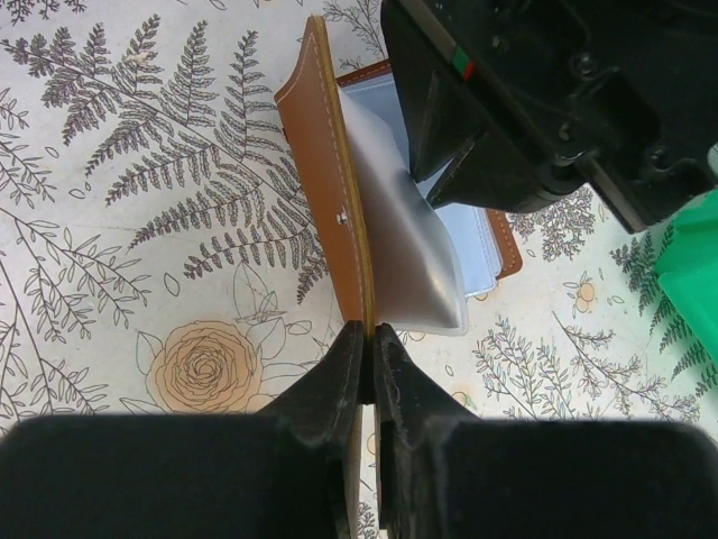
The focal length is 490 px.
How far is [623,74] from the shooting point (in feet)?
0.267

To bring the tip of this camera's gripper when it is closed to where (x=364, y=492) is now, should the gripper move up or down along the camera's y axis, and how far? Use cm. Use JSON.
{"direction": "down", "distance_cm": 7.5}

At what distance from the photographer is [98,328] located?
0.178 meters

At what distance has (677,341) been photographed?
0.896 ft

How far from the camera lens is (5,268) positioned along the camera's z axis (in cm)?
17.0

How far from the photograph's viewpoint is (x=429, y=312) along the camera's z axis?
152mm

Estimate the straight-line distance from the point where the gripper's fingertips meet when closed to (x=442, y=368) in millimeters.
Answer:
85

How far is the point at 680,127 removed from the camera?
81mm

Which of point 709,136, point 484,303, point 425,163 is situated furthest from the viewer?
point 484,303

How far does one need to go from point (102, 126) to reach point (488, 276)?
0.161 m

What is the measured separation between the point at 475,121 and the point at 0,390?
176 millimetres

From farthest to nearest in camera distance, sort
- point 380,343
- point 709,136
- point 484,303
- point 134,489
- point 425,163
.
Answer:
point 484,303, point 425,163, point 380,343, point 709,136, point 134,489

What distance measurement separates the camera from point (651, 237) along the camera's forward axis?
27.2 cm

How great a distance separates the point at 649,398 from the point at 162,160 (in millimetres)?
273

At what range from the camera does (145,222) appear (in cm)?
18.5

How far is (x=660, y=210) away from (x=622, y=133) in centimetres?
1.5

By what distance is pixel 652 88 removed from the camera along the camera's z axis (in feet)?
0.266

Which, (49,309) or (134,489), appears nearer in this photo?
(134,489)

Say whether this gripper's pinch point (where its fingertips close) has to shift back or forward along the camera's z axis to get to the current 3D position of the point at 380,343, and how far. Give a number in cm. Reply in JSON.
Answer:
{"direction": "back", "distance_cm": 2.7}

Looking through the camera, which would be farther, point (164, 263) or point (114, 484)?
point (164, 263)

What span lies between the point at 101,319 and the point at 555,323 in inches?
8.12

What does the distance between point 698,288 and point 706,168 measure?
0.606 feet

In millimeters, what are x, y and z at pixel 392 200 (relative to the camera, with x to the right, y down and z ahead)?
(11, -22, 155)

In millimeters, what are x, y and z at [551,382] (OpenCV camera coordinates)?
(98, 57, 242)

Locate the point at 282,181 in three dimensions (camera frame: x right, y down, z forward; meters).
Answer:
(-0.032, -0.037, 0.204)

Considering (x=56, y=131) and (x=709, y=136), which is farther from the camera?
(x=56, y=131)

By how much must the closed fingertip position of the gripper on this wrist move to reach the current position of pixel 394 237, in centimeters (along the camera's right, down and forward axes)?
(0.8, -3.0, 0.6)
